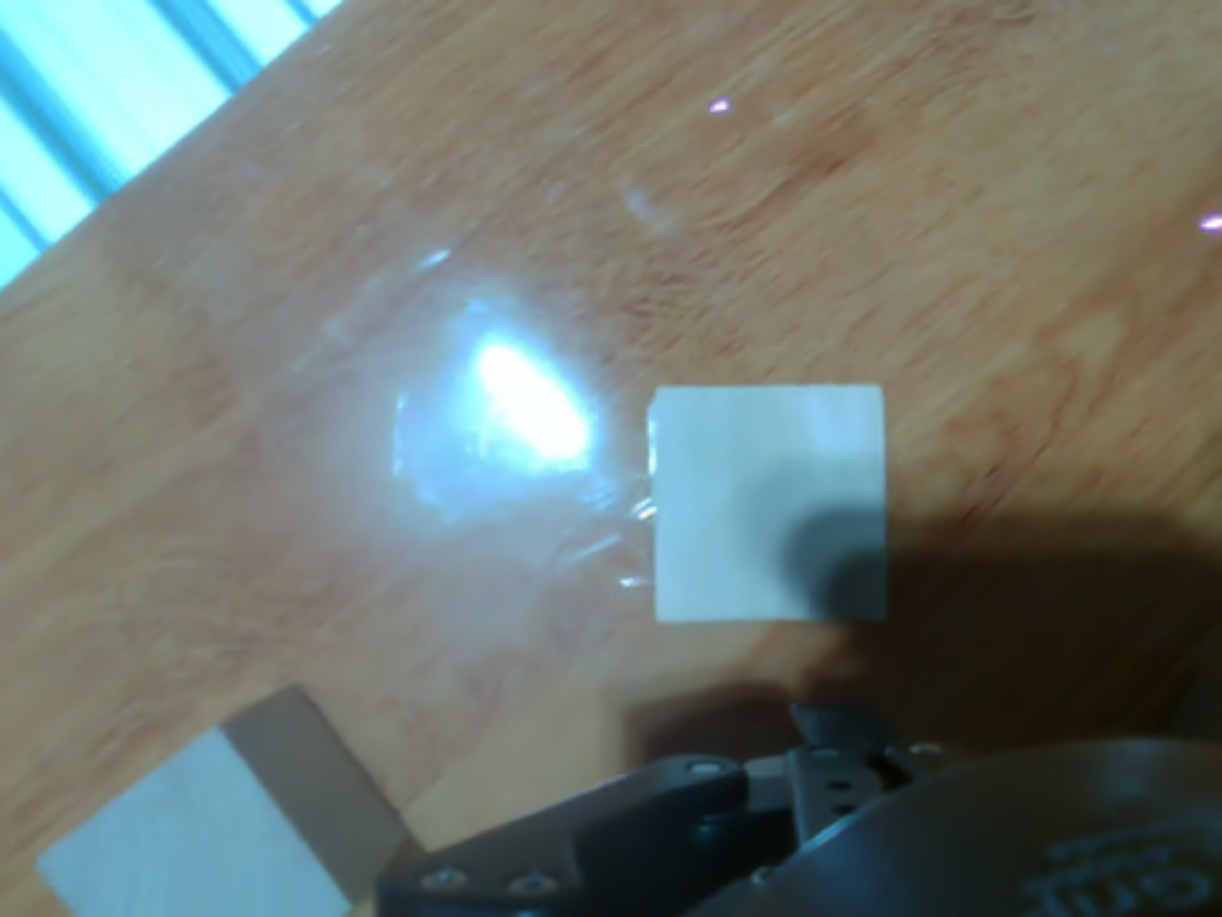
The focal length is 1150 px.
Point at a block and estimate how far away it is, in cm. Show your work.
Location: (765, 449)
Edge pixels: (655, 503), (884, 503)
Span in pixels = 884 - 655 = 229 px
True span ≈ 4.8 cm
Distance from the camera = focal length · true span / span in pixels = 1150 · 4.8 / 229 = 24.1 cm
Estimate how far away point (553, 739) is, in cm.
29.0
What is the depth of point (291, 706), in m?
0.279
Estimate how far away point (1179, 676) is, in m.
0.290
